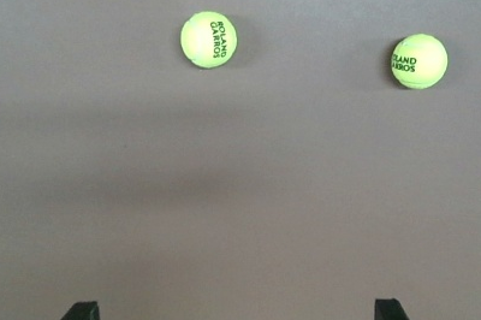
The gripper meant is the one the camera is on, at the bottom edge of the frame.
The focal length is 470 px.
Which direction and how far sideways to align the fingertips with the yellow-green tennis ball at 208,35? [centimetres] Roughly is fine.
left 6 cm
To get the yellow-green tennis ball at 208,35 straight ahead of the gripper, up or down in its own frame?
up
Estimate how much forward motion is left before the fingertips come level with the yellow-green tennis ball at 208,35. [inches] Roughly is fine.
around 16 in
